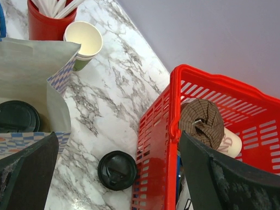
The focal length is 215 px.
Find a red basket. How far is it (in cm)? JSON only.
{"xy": [155, 159], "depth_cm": 42.9}
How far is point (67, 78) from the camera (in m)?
0.375
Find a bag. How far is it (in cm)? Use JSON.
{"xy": [12, 116], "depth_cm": 37.2}
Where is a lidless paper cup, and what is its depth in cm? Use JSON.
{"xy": [84, 39], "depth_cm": 49.5}
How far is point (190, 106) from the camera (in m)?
0.410
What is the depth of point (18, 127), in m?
0.368
